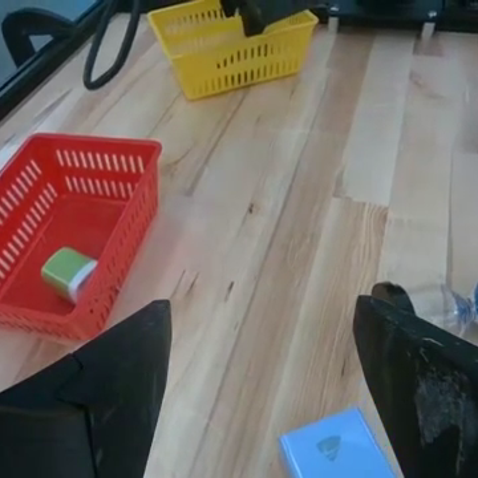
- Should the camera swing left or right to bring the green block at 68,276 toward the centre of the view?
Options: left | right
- left
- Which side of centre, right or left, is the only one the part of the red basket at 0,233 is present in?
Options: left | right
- left
